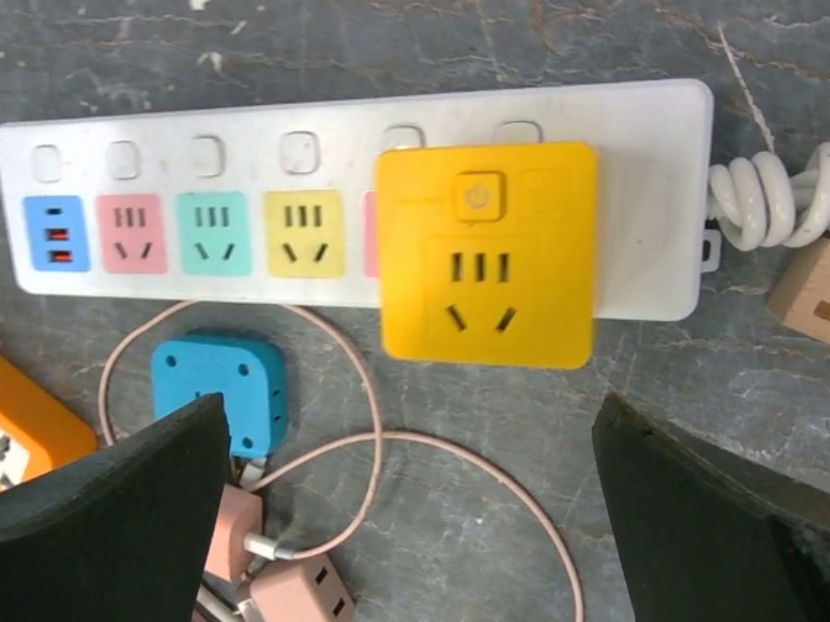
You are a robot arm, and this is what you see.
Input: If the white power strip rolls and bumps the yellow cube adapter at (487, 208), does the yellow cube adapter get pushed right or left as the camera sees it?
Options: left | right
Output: right
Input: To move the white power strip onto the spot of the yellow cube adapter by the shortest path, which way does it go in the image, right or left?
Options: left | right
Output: right
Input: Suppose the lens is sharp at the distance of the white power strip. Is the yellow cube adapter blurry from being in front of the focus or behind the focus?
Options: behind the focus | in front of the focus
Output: in front of the focus
